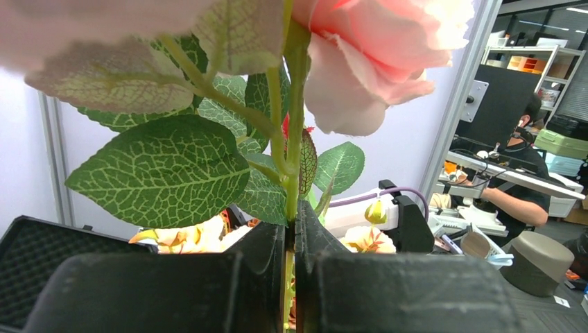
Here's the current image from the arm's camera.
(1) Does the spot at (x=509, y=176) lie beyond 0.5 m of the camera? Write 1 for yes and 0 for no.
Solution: 1
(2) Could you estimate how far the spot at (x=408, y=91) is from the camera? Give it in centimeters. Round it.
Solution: I'd estimate 8 cm.
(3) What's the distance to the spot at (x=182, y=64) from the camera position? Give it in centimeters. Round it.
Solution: That's 7 cm.
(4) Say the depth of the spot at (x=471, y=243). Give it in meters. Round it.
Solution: Roughly 0.99 m.
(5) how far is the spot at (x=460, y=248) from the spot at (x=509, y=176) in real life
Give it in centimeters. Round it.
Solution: My estimate is 27 cm.
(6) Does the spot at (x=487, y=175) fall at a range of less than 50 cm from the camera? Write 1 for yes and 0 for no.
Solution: 0
